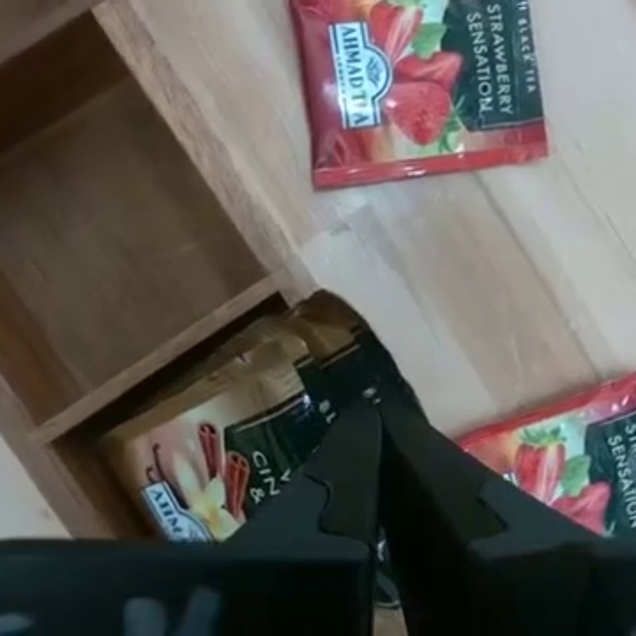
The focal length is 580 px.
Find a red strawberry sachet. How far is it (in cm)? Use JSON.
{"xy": [419, 64], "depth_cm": 18.0}
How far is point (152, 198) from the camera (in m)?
0.175
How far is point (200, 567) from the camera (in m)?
0.036
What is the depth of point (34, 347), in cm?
16.7
